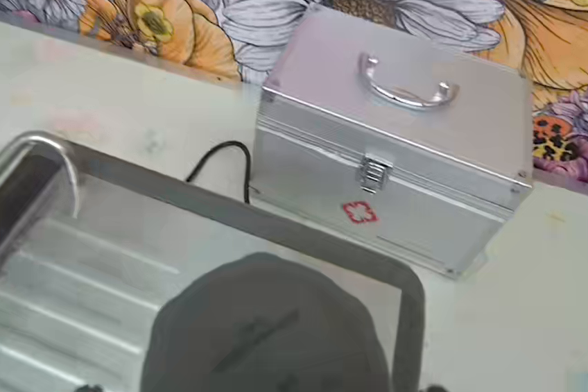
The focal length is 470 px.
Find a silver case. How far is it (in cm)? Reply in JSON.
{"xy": [454, 152], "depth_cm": 42.4}
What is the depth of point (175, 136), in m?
0.607
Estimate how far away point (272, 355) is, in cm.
12.9
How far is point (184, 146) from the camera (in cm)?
59.7
